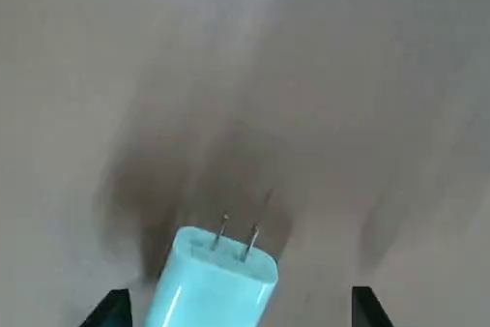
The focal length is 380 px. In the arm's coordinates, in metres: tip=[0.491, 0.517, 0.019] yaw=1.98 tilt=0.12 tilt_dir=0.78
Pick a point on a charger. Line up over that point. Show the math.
Charger: pixel (210, 302)
Spot straight below the gripper: (244, 290)
Gap right in the picture ~ -0.013 m
Gap up in the picture ~ 0.006 m (as if seen from straight overhead; perspective puts the point's pixel below the landing spot)
Picture right, in the arm's axes = (cos(yaw), sin(yaw)) = (cos(1.98), sin(1.98)) = (-0.398, 0.917)
Picture up, in the arm's axes = (-sin(yaw), cos(yaw)) = (-0.917, -0.398)
Move = gap right * picture right + gap up * picture up = -0.013 * (-0.398, 0.917) + 0.006 * (-0.917, -0.398) = (0.000, -0.014) m
New position = tip + move = (0.491, 0.517) + (0.000, -0.014) = (0.491, 0.503) m
Distance to move = sqrt(0.000**2 + (-0.014)**2) = 0.014 m
Already lined up (within 0.02 m)? 0.014 < 0.02, so yes
